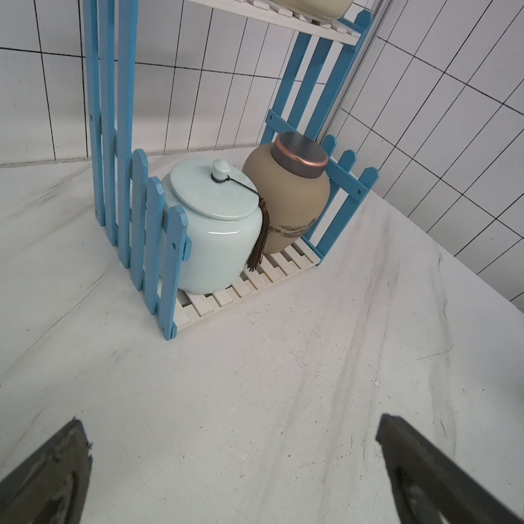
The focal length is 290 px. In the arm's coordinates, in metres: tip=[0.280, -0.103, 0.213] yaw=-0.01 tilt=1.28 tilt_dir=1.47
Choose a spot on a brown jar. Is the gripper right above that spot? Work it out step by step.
Brown jar: pixel (284, 166)
Spot straight below the gripper: (154, 519)
Gap right in the image ≈ 0.085 m
Gap up in the image ≈ 0.297 m
Image right, in the arm's axes = (cos(yaw), sin(yaw)) = (cos(-0.01), sin(-0.01)) = (1.000, -0.010)
Image up, in the arm's axes = (-sin(yaw), cos(yaw)) = (0.010, 1.000)
Move = gap right × image right + gap up × image up = 0.085 × (1.000, -0.010) + 0.297 × (0.010, 1.000) = (0.088, 0.296) m
Goal = tip + move = (0.280, -0.103) + (0.088, 0.296) = (0.368, 0.193) m
Distance to move = √(0.088² + 0.296²) = 0.309 m
Lined up (within 0.02 m)? 0.309 ≥ 0.02, so no
